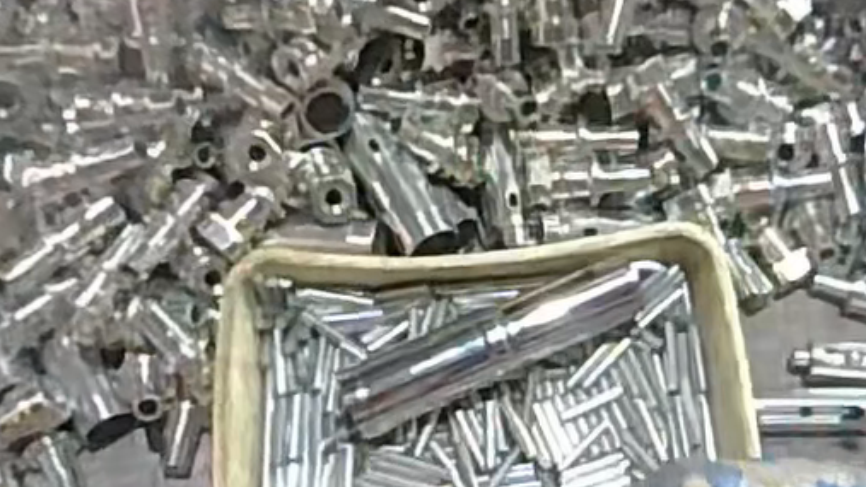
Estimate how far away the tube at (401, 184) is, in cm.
44.3
